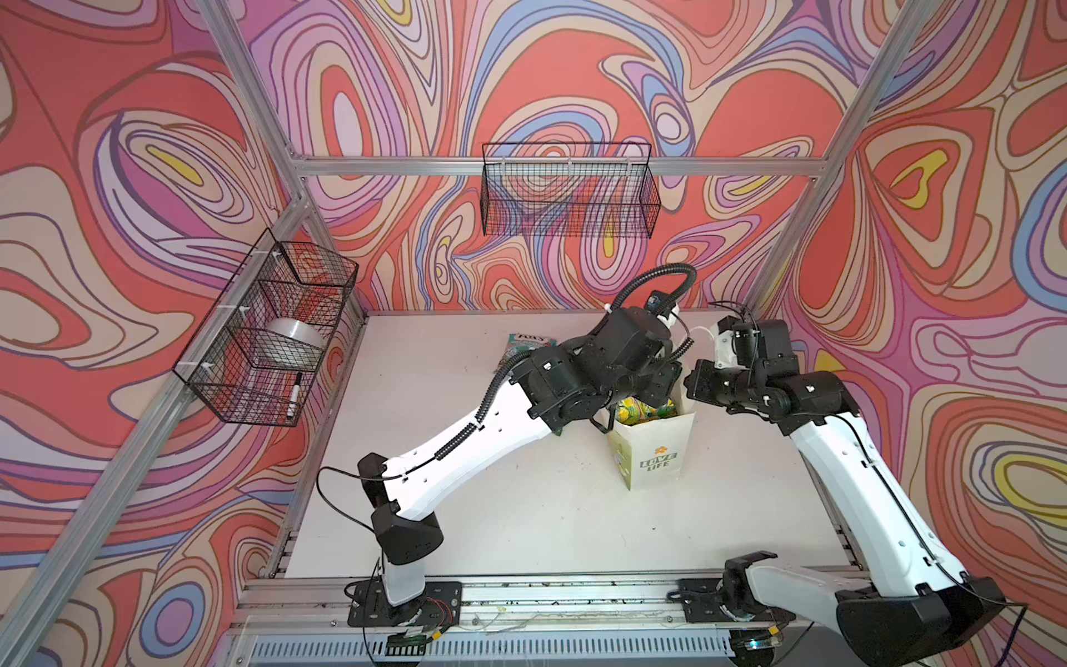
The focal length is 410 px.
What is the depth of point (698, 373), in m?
0.651
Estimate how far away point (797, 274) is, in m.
1.063
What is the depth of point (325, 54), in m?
0.775
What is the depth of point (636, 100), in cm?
85.7
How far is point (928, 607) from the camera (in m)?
0.367
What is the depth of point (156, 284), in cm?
60.1
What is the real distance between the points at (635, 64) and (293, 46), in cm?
65.3
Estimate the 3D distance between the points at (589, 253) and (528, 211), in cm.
20.8
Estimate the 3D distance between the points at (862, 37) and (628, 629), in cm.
118.0
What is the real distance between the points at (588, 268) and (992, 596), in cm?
96.9
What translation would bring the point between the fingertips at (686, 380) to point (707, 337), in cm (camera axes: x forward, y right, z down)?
-6.3, 1.2, -7.8
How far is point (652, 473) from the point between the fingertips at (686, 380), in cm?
20.7
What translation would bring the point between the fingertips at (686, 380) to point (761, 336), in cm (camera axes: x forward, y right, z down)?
-21.3, 2.1, -7.5
